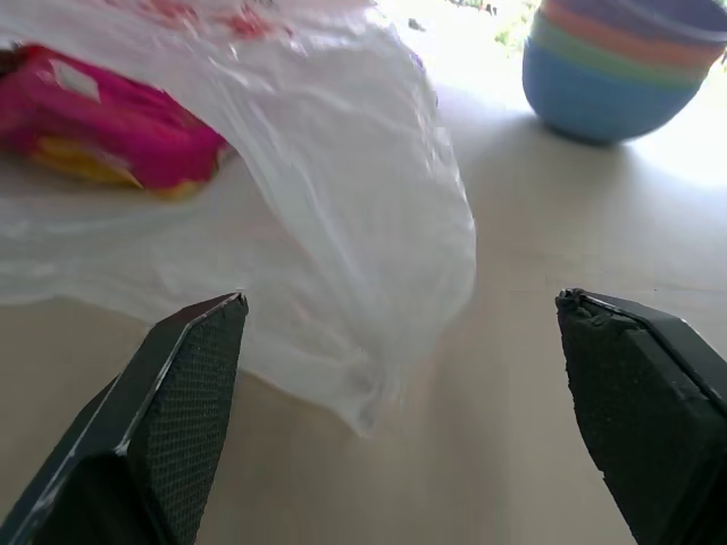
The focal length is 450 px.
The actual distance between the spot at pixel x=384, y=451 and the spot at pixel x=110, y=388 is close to 8 centimetres.
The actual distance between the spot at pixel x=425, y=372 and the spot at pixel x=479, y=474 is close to 3 centimetres.
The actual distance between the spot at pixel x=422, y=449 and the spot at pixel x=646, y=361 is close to 7 centimetres.
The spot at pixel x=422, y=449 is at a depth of 12 centimetres.
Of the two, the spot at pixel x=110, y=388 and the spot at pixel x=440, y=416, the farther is the spot at pixel x=440, y=416.
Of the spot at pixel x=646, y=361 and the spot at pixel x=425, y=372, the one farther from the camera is the spot at pixel x=425, y=372.
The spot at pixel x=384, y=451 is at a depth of 12 centimetres.
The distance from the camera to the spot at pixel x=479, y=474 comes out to 12 centimetres.
